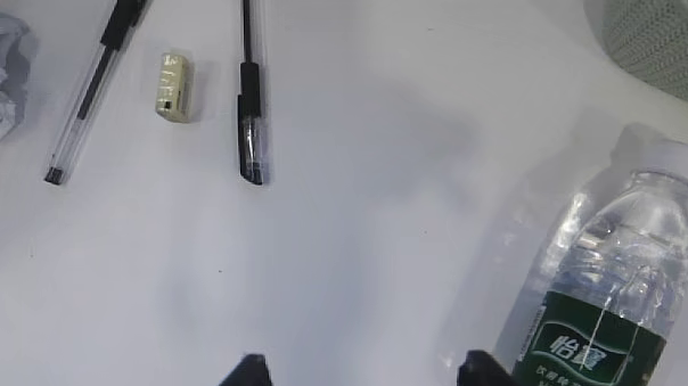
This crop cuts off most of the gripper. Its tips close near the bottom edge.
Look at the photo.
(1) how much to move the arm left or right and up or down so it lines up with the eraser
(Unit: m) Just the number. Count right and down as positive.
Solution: (-0.095, -0.030)
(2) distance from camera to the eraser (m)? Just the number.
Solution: 0.298
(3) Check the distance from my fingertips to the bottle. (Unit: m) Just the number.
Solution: 0.181
